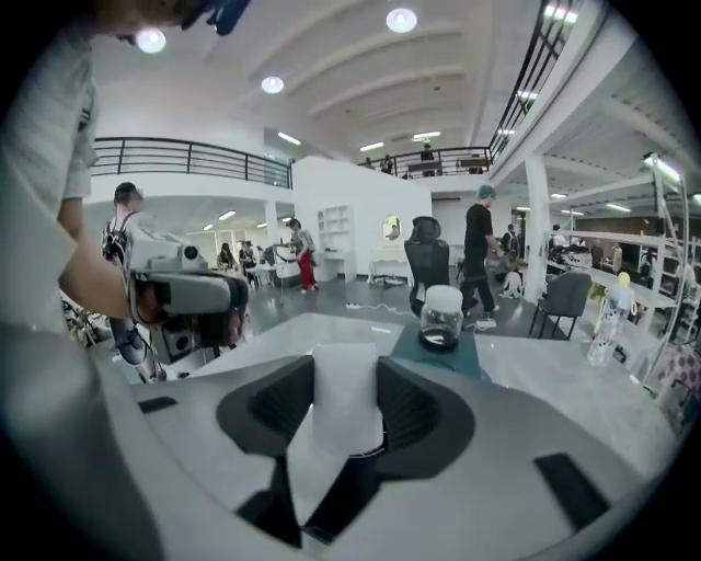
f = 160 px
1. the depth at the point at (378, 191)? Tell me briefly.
About 363 centimetres from the camera.
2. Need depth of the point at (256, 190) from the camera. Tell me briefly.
Maybe 373 centimetres.
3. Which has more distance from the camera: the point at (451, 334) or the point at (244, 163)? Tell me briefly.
The point at (244, 163) is deeper.
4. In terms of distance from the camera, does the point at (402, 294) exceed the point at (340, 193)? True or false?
False.
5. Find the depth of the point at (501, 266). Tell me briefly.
It's roughly 310 centimetres from the lens.
